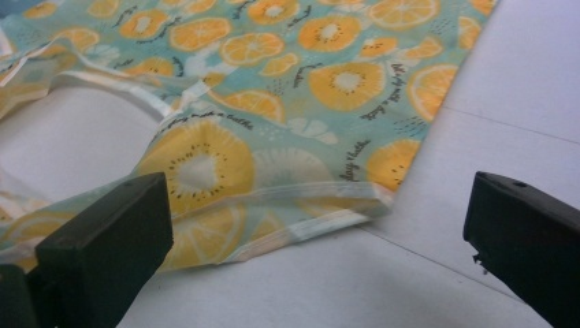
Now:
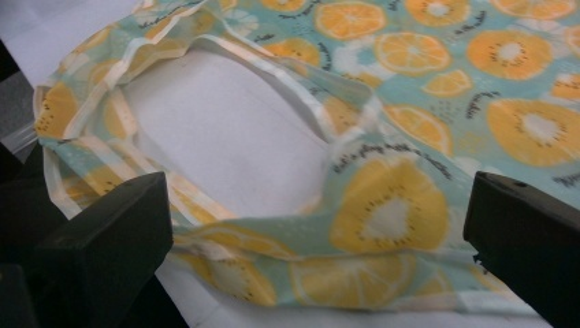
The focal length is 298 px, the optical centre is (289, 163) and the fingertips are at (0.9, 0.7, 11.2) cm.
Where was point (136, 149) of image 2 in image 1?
out of view
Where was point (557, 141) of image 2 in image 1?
[358, 87]
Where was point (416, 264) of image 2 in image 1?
[247, 211]
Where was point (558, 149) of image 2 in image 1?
[359, 93]
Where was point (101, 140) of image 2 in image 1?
out of view
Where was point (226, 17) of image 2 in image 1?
[87, 53]
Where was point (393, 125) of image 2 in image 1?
[215, 102]
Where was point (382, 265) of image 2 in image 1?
[215, 220]
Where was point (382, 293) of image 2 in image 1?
[220, 245]
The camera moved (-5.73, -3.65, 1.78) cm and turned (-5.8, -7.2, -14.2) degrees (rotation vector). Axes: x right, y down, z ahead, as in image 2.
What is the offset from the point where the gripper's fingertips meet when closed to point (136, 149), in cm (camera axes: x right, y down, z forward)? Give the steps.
In image 1: out of view, so can't triangulate
Depth ≈ 16.9 cm
Right of the camera = (x - centre x) × depth / focal length = (136 - 289) × 16.9 / 298 = -8.7 cm
Down from the camera = (y - centre y) × depth / focal length = (149 - 163) × 16.9 / 298 = -0.8 cm
Offset = (right, down, depth) - fingertips = (-8.7, -0.8, 16.9) - (0.9, 0.7, 11.2) = (-9.6, -1.5, 5.7) cm
If I closed now, would that point be between the fingertips? no
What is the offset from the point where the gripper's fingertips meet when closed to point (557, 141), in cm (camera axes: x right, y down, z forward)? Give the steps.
In image 1: (358, 87)
Lens distortion: small
Without the rotation = (358, 87) rotated by (5.8, 7.2, 14.2) degrees = (423, 76)
Shift in x = 423 - 557 = -134 px
Pixels from centre = 423 - 289 = 134 px
Depth = (focal length × move right - pixels from centre × move ahead) / shift = (298 × (-5.73) - 134 × 1.78) / (-134) = (-1707.54 - 238.52) / (-134) = -1946.06 / (-134) = 14.5 cm
Right of the camera ≈ 13.2 cm
Down from the camera ≈ -1.1 cm
Offset = (right, down, depth) - fingertips = (13.2, -1.1, 14.5) - (0.9, 0.7, 11.2) = (12.3, -1.8, 3.3) cm
If I closed now, would that point be between the fingertips? no
